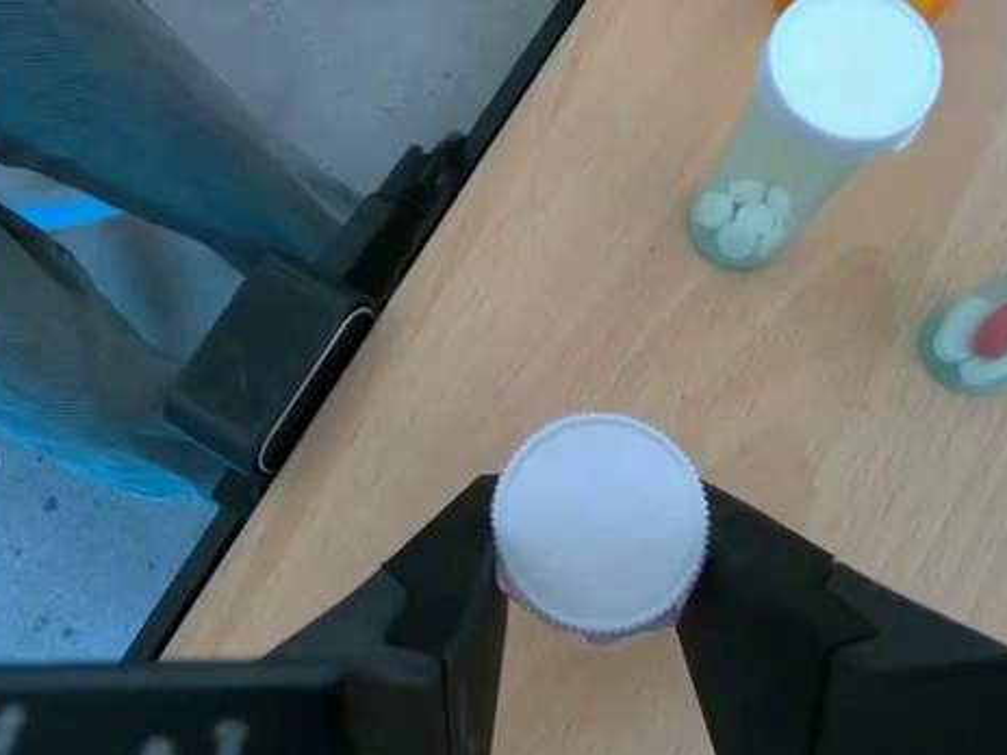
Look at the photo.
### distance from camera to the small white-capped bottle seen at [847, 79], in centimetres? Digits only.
10.4

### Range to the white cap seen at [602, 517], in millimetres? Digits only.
84

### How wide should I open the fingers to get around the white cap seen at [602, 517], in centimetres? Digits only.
2.6

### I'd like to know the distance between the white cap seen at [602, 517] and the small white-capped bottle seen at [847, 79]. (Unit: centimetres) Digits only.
7.6

